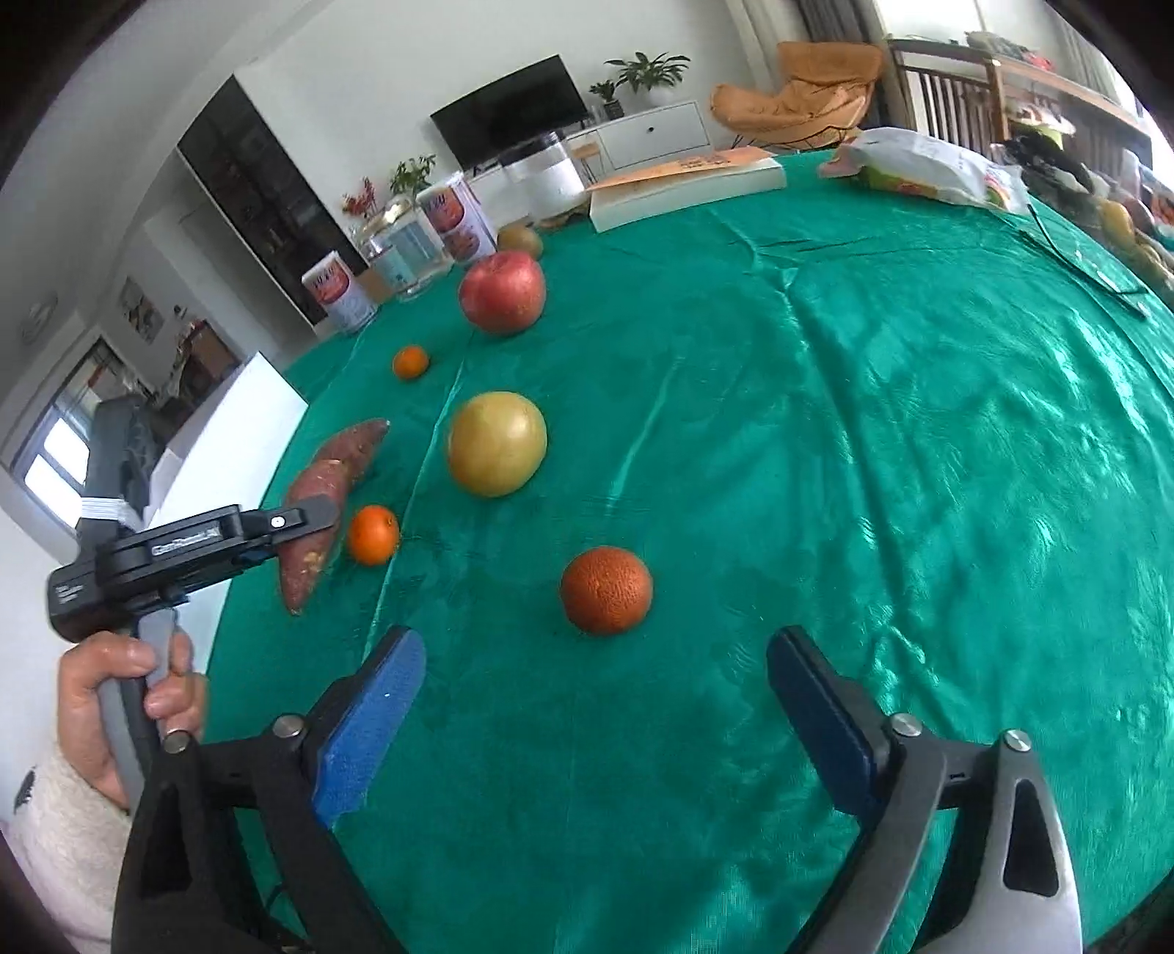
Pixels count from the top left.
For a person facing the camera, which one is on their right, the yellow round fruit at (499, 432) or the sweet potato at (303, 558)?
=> the sweet potato
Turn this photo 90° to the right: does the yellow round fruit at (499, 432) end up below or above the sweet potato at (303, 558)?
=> below
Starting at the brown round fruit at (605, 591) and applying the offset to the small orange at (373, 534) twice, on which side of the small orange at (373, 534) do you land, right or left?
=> left
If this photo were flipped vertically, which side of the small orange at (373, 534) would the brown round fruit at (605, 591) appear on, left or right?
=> right
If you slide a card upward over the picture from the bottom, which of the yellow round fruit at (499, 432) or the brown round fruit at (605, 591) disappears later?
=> the yellow round fruit
